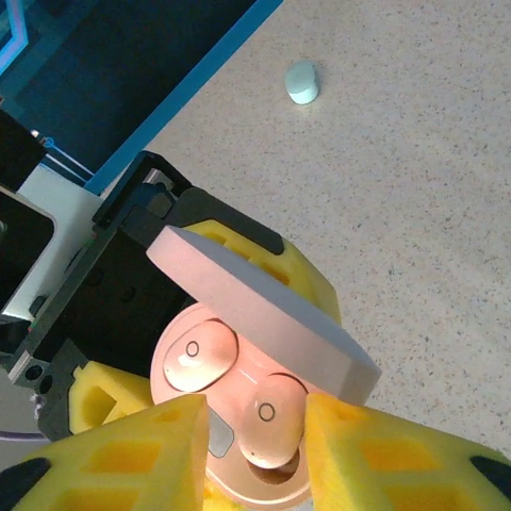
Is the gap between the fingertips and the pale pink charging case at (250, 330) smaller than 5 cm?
Yes
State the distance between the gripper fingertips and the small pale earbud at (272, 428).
0.2 in
